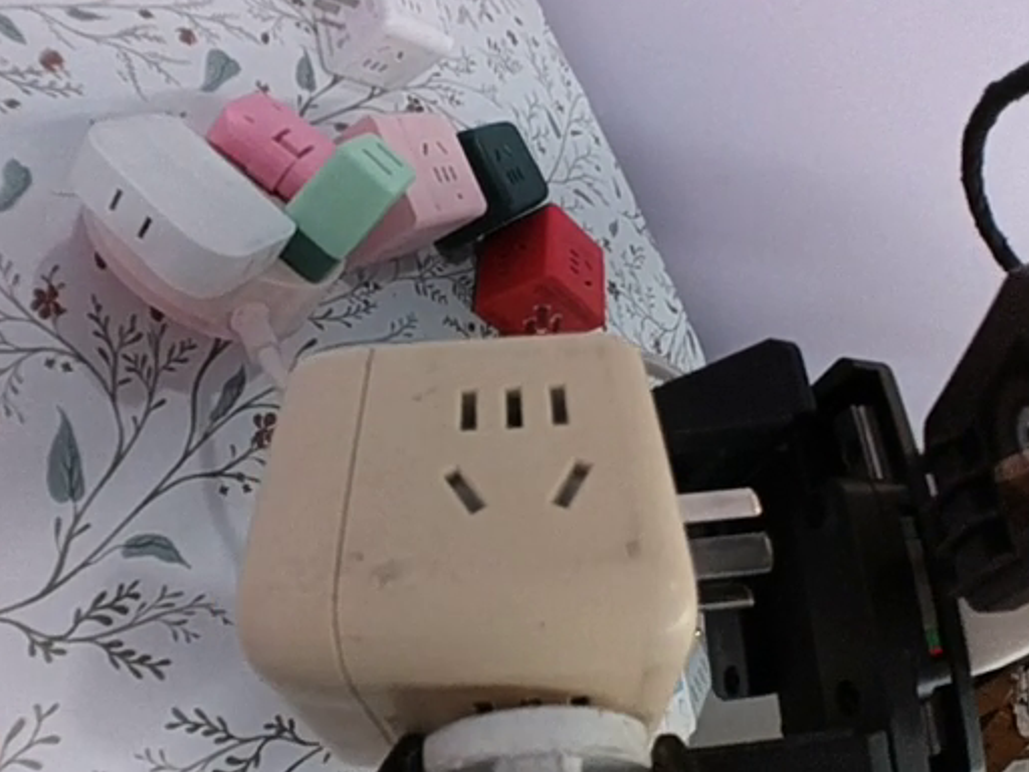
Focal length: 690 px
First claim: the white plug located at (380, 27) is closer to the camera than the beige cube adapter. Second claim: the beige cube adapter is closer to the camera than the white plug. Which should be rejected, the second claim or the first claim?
the first claim
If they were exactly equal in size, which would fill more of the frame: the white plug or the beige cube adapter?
the beige cube adapter
